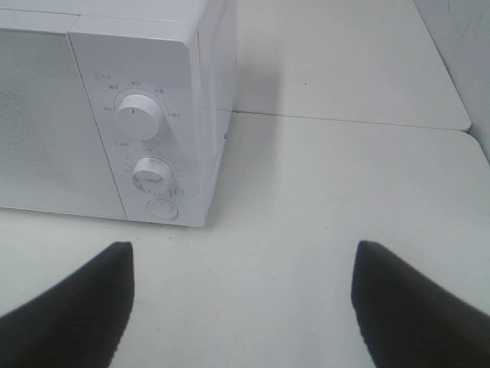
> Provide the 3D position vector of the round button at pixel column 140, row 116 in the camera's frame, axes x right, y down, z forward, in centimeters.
[-8.7, -4.3, 31.8]
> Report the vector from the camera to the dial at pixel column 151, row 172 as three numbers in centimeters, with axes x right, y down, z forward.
[-8.9, 0.4, 36.6]
